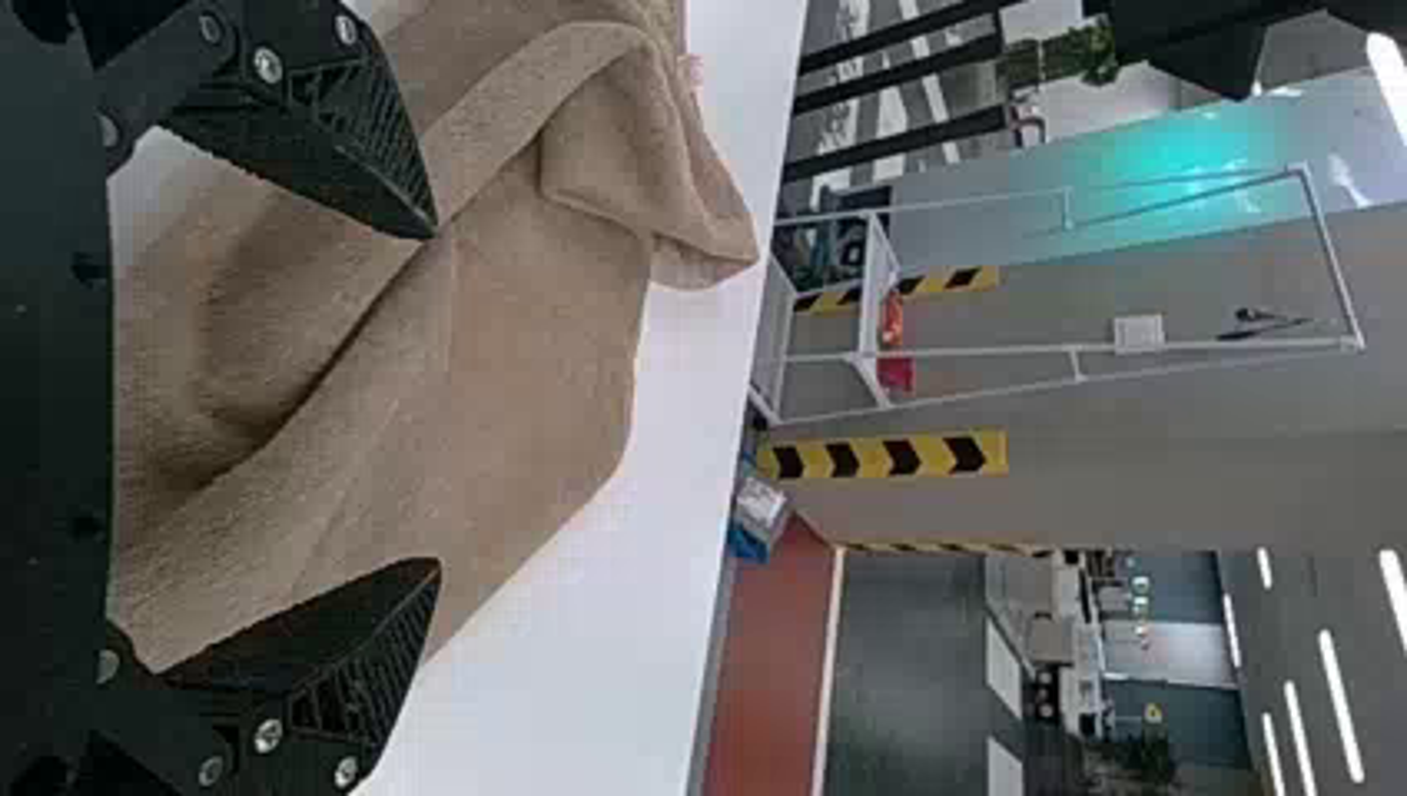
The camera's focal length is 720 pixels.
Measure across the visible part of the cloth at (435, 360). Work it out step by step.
Physical span: about 20.3 cm
Edge pixels: (263, 184), (579, 506)
Span in the image = sqrt((579 - 263)^2 + (506 - 184)^2) = 451 px
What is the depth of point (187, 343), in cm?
23.6
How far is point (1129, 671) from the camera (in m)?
11.426
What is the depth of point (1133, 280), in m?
2.126
